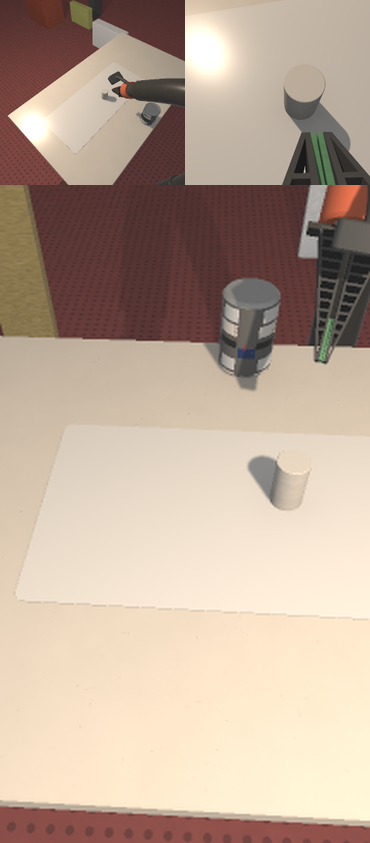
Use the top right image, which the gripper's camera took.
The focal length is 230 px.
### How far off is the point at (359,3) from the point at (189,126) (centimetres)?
Roughly 26.0 centimetres.

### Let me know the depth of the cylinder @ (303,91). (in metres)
Roughly 0.190 metres.

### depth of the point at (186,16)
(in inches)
Roughly 11.6 inches.

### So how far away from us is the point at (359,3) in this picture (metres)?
Roughly 0.297 metres.

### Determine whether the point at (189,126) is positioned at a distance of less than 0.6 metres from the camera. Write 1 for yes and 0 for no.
1

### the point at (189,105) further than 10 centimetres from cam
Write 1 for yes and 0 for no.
1

